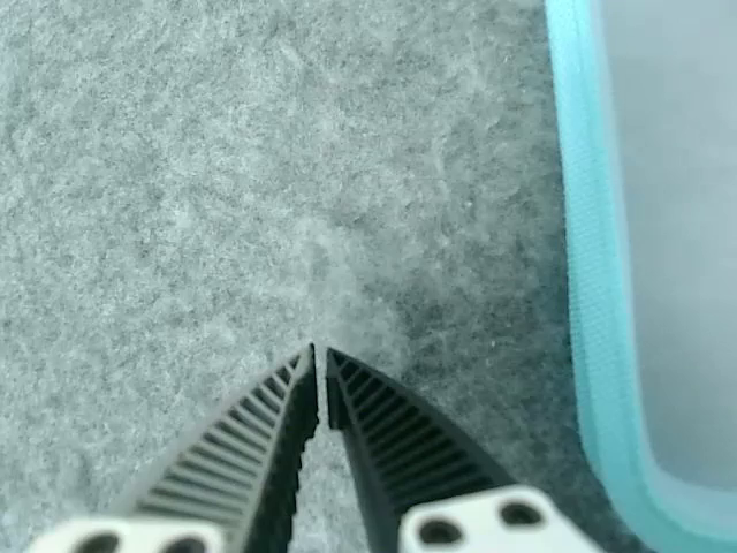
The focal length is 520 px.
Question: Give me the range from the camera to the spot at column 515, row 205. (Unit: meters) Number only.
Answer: 0.138

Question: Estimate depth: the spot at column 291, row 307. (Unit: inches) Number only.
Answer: 5.9

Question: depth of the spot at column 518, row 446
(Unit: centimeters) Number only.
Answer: 13.1

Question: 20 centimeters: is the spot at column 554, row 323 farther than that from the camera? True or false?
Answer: False

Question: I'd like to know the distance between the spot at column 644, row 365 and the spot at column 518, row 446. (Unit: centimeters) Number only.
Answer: 3.6

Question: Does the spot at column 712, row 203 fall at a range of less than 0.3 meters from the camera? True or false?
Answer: True

